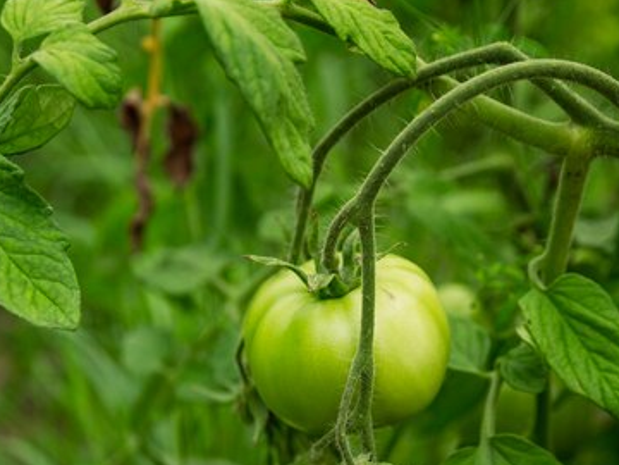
Prompt: Let me check the distance from the curved stem at 423,78 to the large green tomato at 329,347.
(A) 93 mm
(B) 145 mm
Response: A

Prompt: Can you estimate how long the large green tomato at 329,347 is?
(A) 17 mm
(B) 135 mm
(C) 33 mm
(D) 67 mm
Response: D

Prompt: Let me know the depth of the curved stem at 423,78.
(A) 170 mm
(B) 90 mm
(C) 323 mm
(D) 611 mm
Response: D

